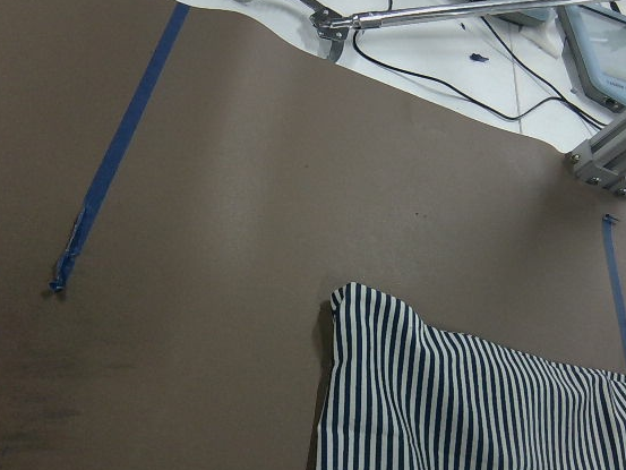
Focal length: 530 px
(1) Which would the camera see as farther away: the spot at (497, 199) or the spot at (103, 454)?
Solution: the spot at (497, 199)
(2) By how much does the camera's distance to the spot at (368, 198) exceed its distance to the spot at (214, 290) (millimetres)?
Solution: 74mm
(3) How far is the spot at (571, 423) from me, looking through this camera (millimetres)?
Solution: 351mm
